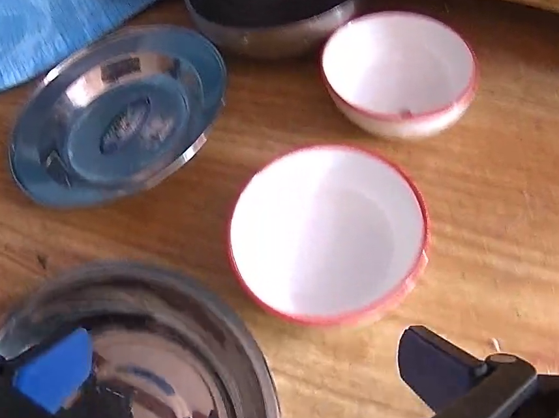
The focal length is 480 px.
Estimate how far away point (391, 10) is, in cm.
32.0
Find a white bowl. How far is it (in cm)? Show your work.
Pixel: (330, 229)
Endpoints: (229, 235), (428, 235)
Span in the image = 428 - 229 = 199 px
Real span ~ 8.7 cm
Distance = focal length * real span / span in the image = 480 * 8.7 / 199 = 21.0 cm
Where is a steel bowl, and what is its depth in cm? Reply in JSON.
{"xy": [254, 15], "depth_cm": 32.1}
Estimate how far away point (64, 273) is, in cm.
22.8
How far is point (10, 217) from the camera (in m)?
0.304
